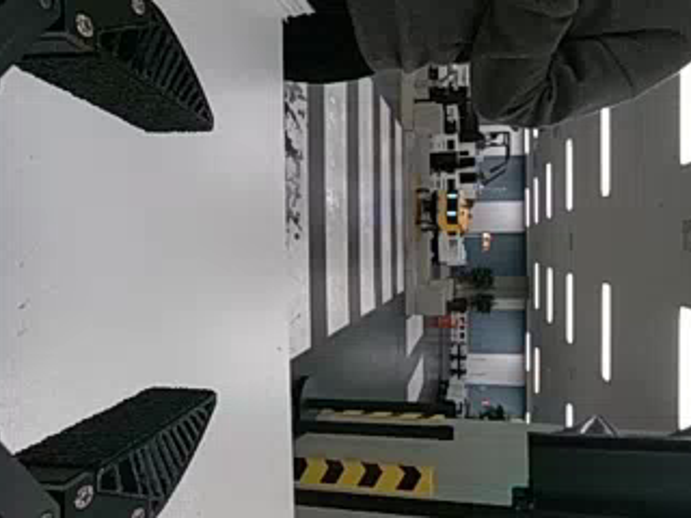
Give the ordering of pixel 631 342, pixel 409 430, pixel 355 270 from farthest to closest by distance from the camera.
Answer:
pixel 631 342 → pixel 355 270 → pixel 409 430

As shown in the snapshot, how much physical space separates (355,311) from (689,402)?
2.75 meters

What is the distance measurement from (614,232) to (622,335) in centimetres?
127.2

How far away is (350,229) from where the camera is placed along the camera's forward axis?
378.0 centimetres

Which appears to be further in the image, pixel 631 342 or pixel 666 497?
pixel 631 342

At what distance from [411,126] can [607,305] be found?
3530 millimetres

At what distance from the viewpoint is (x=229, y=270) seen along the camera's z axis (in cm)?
51.0

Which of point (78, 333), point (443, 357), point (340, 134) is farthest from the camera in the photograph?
point (443, 357)

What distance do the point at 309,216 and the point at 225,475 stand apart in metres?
2.44

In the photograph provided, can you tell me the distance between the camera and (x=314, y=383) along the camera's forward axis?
9.680 ft

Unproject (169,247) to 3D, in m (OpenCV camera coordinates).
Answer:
(-0.150, -0.010, 0.416)

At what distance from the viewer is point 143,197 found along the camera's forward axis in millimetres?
385

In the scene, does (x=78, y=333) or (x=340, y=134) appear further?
(x=340, y=134)

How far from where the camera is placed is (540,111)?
2.356 feet

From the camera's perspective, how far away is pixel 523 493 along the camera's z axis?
1.41m

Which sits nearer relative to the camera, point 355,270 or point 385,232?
point 355,270

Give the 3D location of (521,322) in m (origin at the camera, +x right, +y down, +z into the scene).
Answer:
(3.418, 1.237, 8.838)

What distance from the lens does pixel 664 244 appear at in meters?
3.98

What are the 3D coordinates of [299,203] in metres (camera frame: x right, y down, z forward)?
(-0.260, -0.317, 2.727)

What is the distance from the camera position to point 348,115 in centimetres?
375.8

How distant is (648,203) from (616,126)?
1.47 m

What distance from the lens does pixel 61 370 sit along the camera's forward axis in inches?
12.26

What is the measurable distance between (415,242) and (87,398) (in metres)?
6.91
